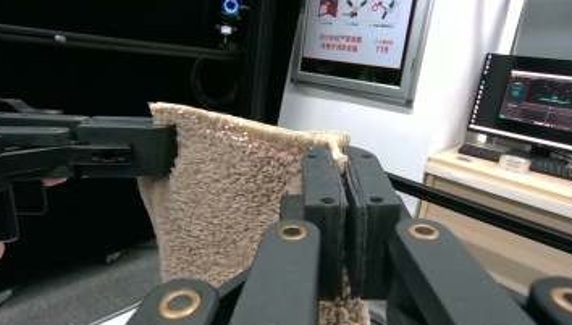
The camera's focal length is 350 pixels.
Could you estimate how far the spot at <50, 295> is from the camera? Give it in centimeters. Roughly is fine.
149 centimeters
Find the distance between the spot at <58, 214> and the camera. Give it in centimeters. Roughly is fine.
145 centimeters
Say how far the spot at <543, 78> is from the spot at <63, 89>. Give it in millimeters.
1796 millimeters
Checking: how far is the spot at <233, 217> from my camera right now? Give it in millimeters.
164 millimeters
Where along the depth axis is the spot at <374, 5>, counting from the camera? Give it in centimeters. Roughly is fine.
137 centimeters
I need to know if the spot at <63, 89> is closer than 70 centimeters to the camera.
No
